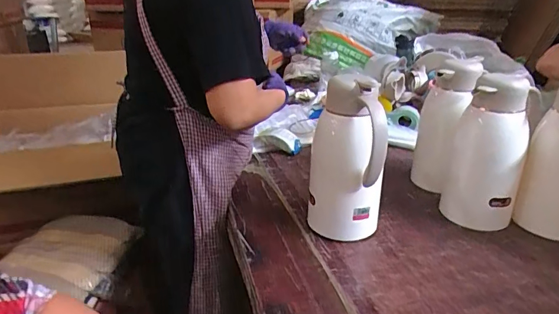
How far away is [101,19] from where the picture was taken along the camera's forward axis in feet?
4.748

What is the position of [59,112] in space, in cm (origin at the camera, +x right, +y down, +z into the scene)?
(-72.8, -14.8, 138.8)

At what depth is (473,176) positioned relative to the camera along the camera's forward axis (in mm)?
781

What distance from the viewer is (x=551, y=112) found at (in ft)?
2.521

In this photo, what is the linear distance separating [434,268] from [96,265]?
2.450 ft

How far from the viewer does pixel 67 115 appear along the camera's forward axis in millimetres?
1392

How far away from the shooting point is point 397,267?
2.302ft

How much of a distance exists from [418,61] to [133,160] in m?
0.988

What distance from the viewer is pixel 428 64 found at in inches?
55.09

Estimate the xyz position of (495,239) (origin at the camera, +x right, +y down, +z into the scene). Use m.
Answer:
(0.408, 0.156, 0.790)

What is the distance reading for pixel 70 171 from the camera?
1.091 metres

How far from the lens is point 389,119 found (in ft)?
3.959

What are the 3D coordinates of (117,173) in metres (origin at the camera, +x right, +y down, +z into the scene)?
(-0.404, 0.042, 1.044)

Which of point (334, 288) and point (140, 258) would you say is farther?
point (140, 258)

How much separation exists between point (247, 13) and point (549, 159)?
2.028ft

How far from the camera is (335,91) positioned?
27.08 inches

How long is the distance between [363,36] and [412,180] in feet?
3.866

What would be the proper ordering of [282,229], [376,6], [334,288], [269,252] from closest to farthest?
[334,288]
[269,252]
[282,229]
[376,6]

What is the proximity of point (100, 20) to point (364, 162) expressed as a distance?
47.77 inches

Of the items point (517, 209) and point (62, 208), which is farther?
point (62, 208)

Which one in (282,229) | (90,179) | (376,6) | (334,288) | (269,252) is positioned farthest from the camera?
(376,6)

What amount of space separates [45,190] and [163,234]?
0.357 metres
